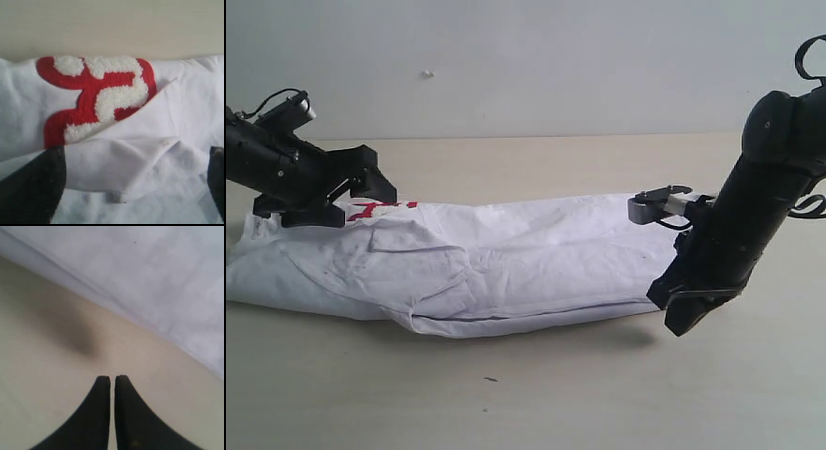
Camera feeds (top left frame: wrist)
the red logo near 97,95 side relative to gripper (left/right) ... Left.
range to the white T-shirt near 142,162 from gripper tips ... 4.4cm.
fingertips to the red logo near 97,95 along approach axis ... 4.9cm.
